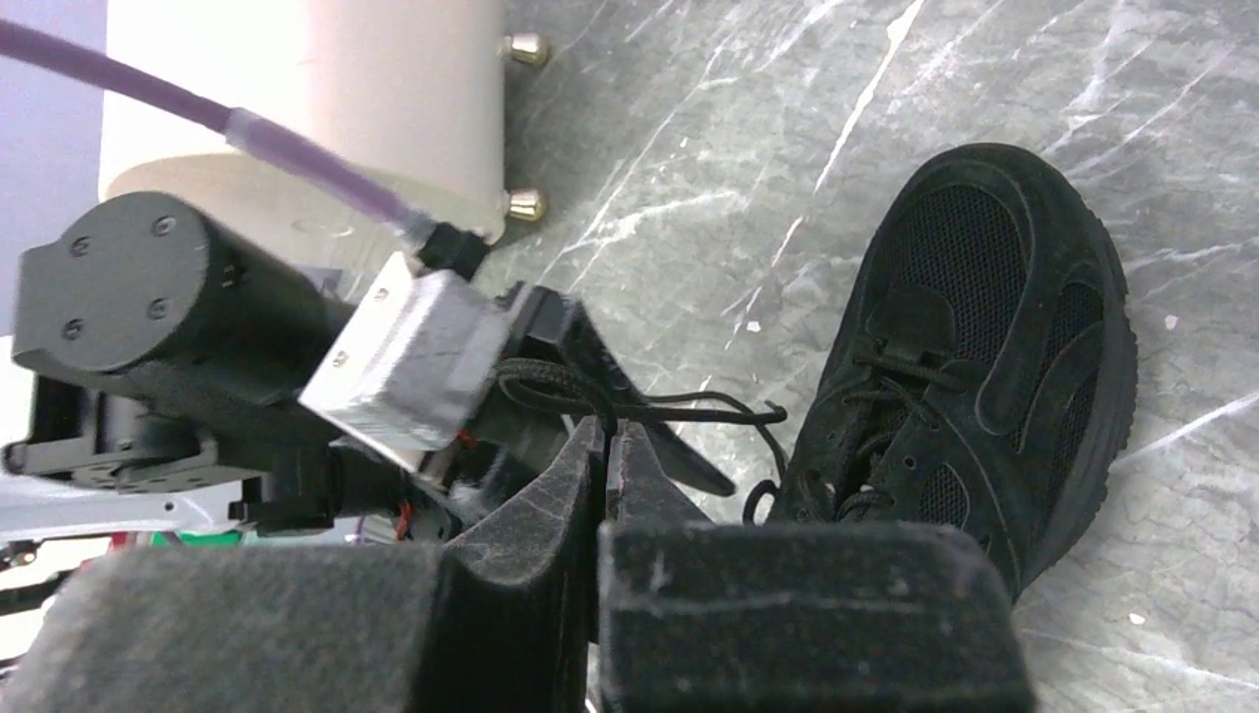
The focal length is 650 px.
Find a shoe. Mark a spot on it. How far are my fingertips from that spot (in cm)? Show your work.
Where the fingertips would meet: pixel (616, 434), depth ≈ 14.9 cm
Shoe: pixel (982, 357), depth ≈ 21.3 cm
Ahead = object depth - fingertip depth = 21.3 - 14.9 = 6.4 cm
Right of the fingertips ≈ 11.9 cm
Down from the fingertips ≈ -1.7 cm
Straight-line distance = √(ahead² + right² + down²) = √(6.4² + 11.9² + (-1.7)²) = 13.6 cm
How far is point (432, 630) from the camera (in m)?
0.033
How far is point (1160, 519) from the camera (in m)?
0.228
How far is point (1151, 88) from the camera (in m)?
0.241
